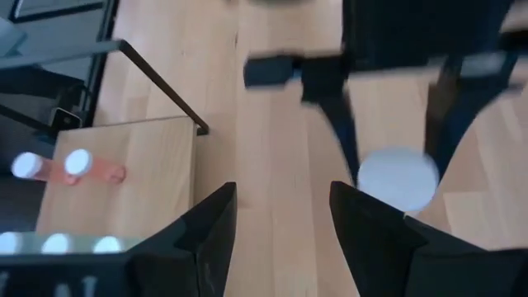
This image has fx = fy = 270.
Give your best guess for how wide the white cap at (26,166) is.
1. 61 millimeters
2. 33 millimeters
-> 2
